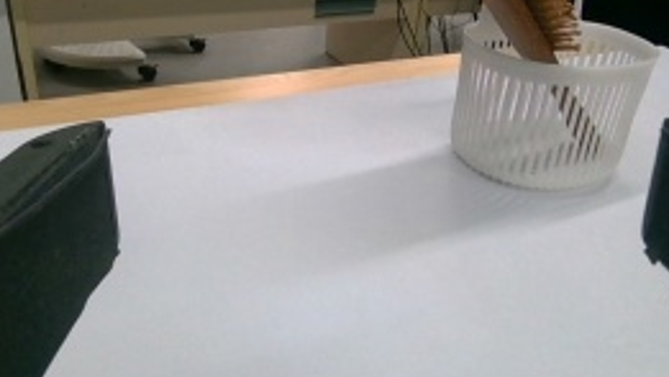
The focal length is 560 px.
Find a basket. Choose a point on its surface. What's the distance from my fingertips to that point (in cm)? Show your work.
Where the fingertips would meet: at (365, 145), depth ≈ 11.4 cm
Basket: at (542, 114), depth ≈ 35.1 cm
Forward = object depth - fingertip depth = 35.1 - 11.4 = 23.7 cm
Right of the fingertips ≈ 13.2 cm
Down from the fingertips ≈ -0.4 cm
Straight-line distance = sqrt(forward^2 + right^2 + down^2) = sqrt(23.7^2 + 13.2^2 + (-0.4)^2) = 27.1 cm
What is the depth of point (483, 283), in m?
0.29
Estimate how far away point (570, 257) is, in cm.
32.0
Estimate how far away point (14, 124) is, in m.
0.45
